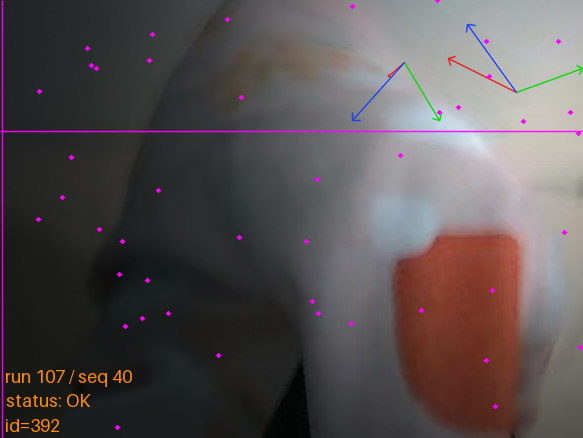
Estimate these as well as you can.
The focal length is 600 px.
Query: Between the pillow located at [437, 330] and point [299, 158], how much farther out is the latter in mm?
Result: 33 millimetres
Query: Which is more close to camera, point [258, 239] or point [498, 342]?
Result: point [498, 342]
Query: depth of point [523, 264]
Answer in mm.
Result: 75 millimetres
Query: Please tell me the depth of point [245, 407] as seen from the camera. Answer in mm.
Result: 108 millimetres
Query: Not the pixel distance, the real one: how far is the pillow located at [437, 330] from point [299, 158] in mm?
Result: 43 millimetres
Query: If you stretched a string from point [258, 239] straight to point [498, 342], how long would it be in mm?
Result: 46 millimetres
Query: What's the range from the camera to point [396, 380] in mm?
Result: 68 millimetres
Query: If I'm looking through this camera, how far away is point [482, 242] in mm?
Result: 74 millimetres
